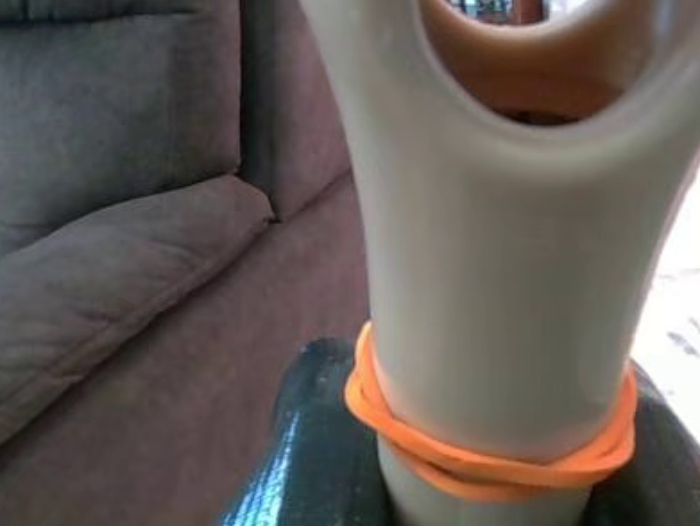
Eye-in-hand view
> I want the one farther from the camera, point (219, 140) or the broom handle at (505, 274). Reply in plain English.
In terms of distance to the camera, between point (219, 140) and the broom handle at (505, 274) the larger belongs to point (219, 140).
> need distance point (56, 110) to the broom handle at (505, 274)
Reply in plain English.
Point (56, 110) and the broom handle at (505, 274) sit about 0.861 m from each other.
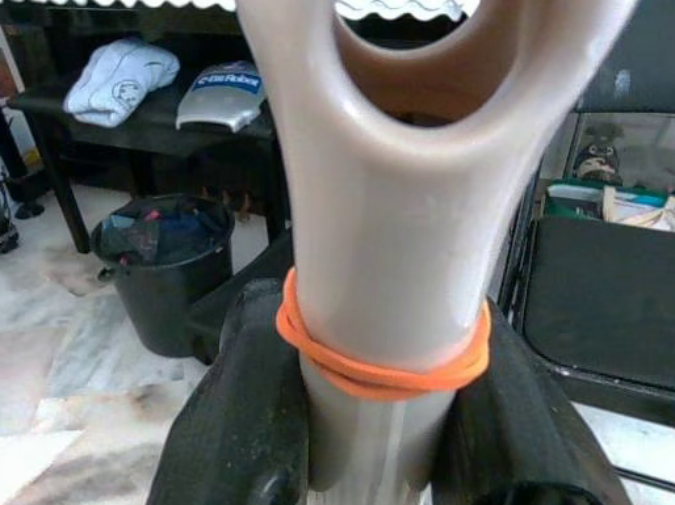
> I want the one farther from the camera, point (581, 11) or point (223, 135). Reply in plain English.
In terms of distance to the camera, between point (581, 11) and point (223, 135) the larger belongs to point (223, 135).
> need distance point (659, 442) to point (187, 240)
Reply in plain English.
Point (659, 442) and point (187, 240) sit about 0.923 m from each other.
